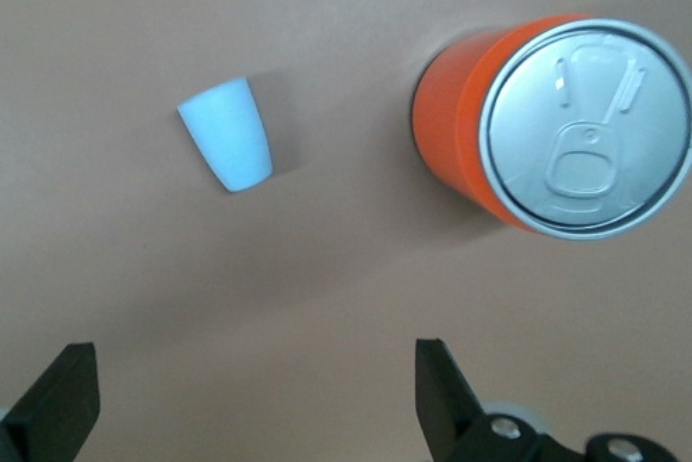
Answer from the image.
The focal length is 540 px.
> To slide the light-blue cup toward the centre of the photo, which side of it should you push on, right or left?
left
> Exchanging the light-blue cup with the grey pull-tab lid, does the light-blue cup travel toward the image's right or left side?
right
